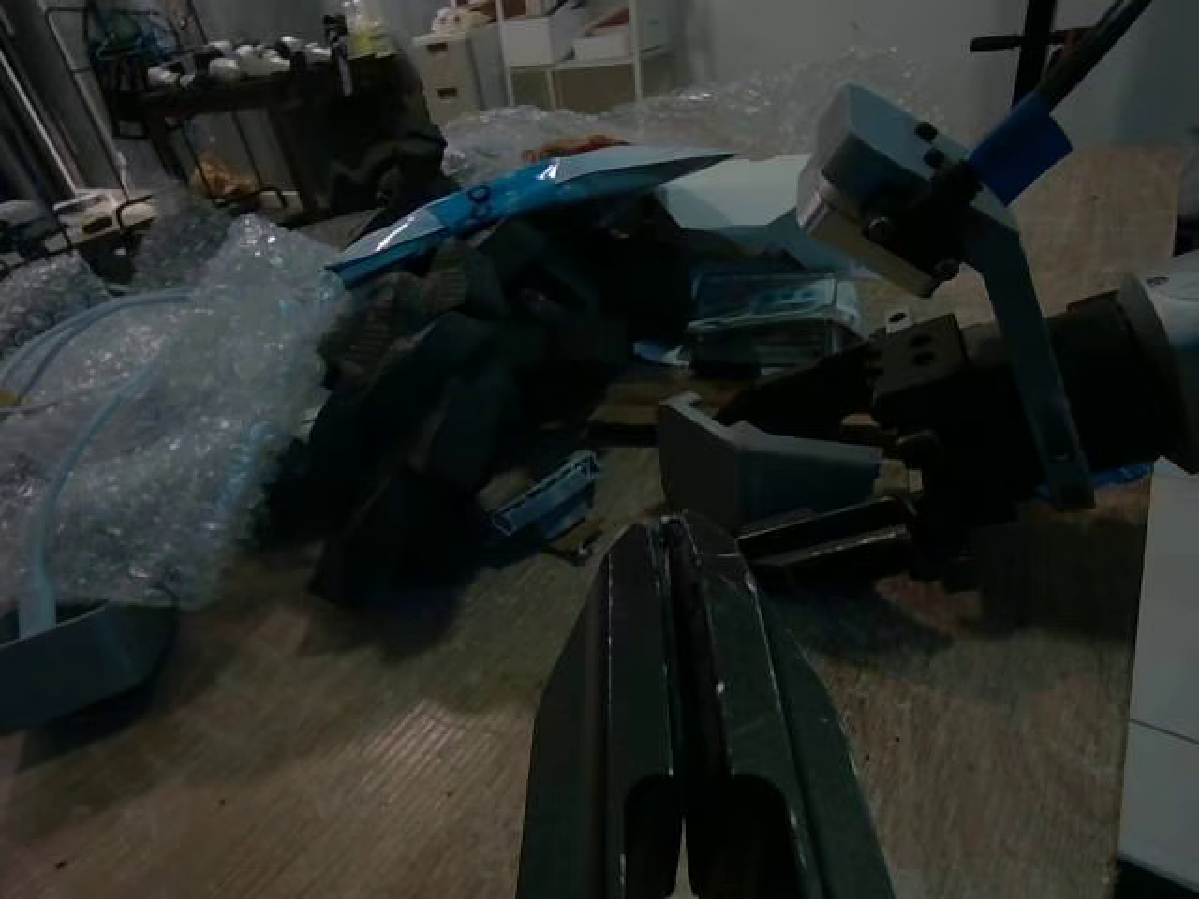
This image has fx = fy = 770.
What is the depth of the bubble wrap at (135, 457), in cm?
25.5
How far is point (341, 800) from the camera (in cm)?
19.0
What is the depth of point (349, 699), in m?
0.219
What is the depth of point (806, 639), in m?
0.213
